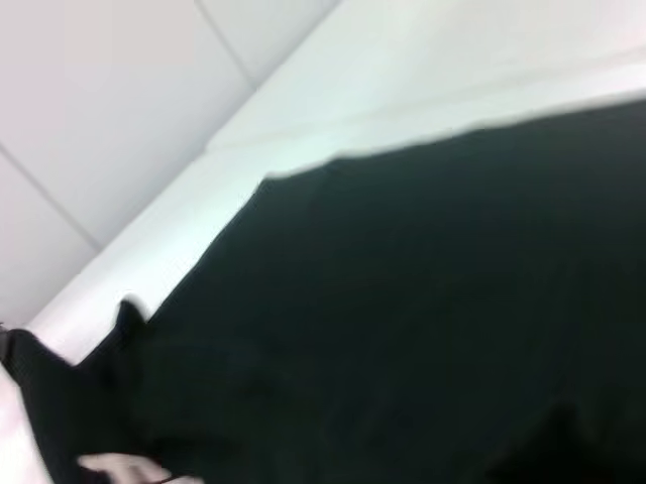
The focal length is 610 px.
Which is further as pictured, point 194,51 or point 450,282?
point 194,51

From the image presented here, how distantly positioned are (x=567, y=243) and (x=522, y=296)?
0.149 feet

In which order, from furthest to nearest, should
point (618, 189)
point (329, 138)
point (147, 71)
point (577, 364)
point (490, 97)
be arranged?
point (147, 71), point (329, 138), point (490, 97), point (618, 189), point (577, 364)

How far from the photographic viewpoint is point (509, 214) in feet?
1.395

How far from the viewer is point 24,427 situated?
59.8 centimetres

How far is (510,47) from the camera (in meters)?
0.620

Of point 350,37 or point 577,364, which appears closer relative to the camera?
point 577,364

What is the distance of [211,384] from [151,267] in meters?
0.302

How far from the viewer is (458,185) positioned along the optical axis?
48.9cm

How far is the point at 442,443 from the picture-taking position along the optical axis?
0.315 metres

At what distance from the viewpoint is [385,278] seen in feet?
1.478

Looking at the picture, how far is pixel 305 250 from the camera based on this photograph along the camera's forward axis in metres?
0.549

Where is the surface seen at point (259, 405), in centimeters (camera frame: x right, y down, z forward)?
(-4.7, 11.2, 42.1)

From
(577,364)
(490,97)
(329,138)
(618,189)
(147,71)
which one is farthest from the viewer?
(147,71)

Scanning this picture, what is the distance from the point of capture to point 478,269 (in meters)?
0.400

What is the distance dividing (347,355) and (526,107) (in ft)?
0.875

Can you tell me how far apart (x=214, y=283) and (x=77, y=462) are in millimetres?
221

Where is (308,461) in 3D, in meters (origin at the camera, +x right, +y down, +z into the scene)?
(-0.012, 0.127, 0.358)

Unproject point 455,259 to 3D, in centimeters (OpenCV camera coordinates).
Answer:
(8.7, 1.1, 42.2)

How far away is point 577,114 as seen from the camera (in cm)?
46.8

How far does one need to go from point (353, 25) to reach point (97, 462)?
0.828 meters

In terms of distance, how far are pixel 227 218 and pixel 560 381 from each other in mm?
481

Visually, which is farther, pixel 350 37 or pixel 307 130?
pixel 350 37
